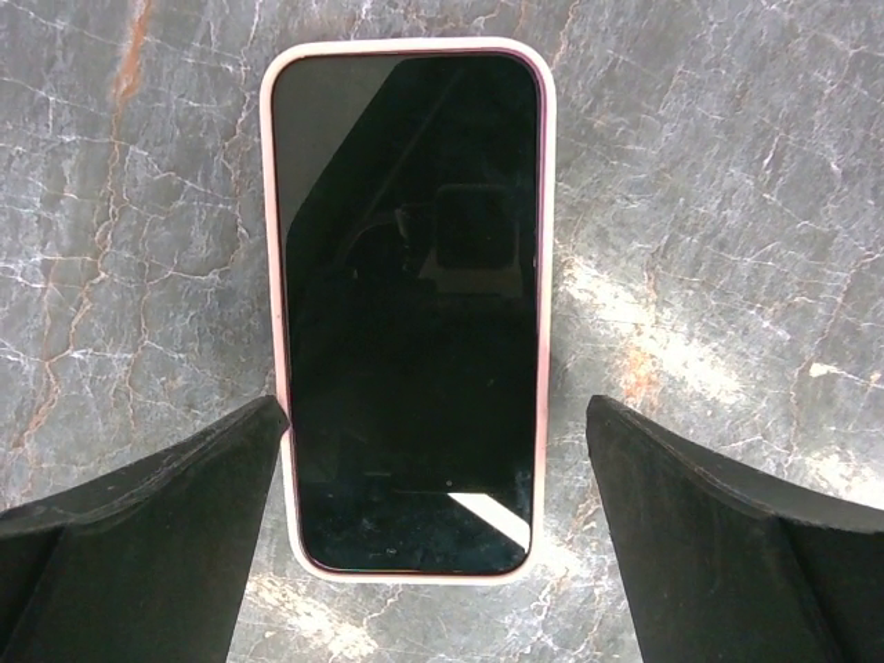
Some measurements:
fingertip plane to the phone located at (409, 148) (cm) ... 4.5
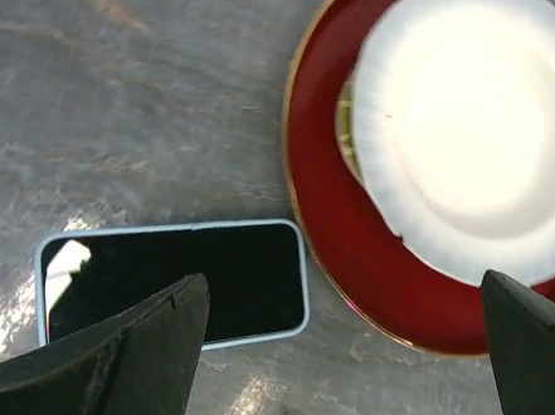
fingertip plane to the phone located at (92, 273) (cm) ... 7.0
